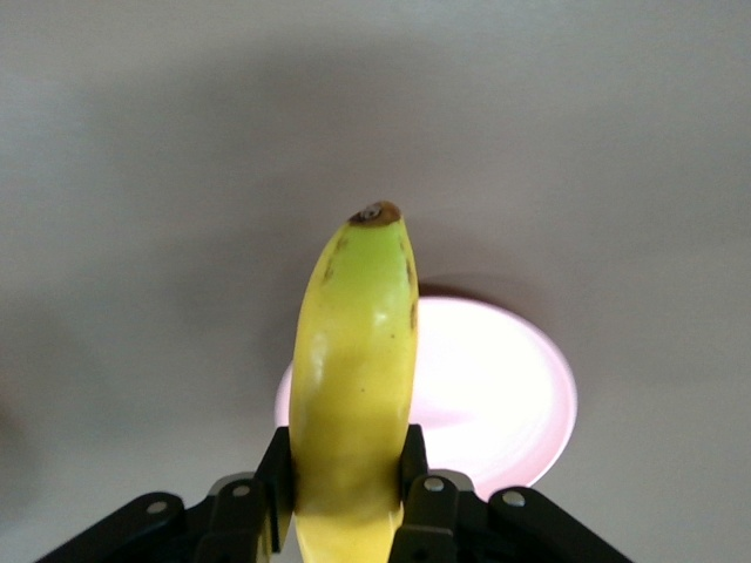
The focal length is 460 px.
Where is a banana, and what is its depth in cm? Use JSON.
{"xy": [356, 343], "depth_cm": 12.2}
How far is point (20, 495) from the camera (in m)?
0.383
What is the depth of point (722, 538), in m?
0.392
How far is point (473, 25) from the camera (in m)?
0.220
